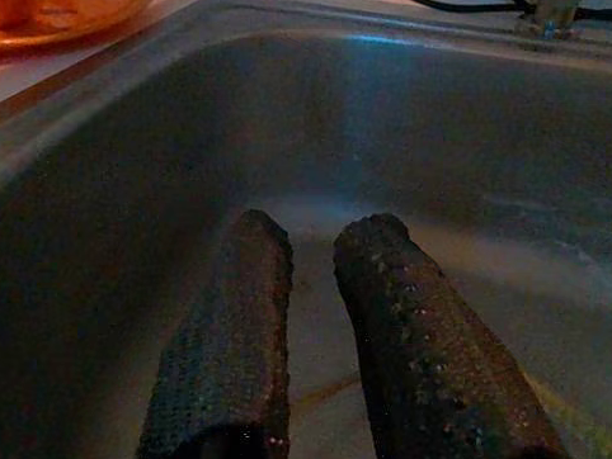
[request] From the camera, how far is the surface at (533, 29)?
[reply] 36.6cm.
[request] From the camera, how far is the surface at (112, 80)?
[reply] 26.0cm.
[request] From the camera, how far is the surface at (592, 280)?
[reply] 40.4cm.
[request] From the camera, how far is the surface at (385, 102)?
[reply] 37.5cm.
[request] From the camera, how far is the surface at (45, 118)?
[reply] 21.5cm.
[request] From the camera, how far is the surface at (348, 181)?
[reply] 40.9cm.
